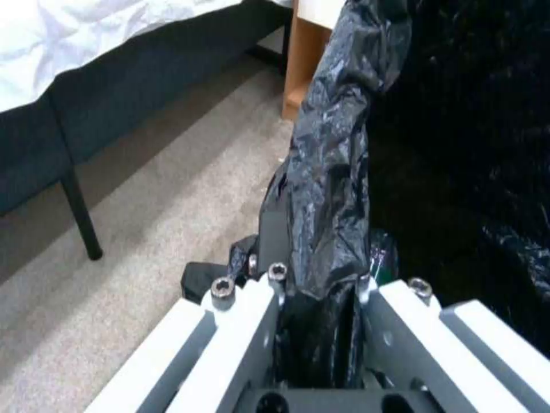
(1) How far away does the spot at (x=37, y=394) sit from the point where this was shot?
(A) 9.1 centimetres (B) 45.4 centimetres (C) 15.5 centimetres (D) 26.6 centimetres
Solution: (B) 45.4 centimetres
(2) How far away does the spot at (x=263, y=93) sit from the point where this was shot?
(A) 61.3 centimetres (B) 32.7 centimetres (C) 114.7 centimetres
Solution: (C) 114.7 centimetres
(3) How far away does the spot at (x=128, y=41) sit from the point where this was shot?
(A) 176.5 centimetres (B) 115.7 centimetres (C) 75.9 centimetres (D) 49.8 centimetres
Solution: (D) 49.8 centimetres
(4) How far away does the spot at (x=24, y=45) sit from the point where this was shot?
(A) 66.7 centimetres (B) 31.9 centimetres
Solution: (B) 31.9 centimetres
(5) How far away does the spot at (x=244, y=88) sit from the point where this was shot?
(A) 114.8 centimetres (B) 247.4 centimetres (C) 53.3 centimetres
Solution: (A) 114.8 centimetres
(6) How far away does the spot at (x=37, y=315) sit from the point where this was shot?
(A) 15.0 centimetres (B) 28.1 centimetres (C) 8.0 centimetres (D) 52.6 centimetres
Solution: (D) 52.6 centimetres
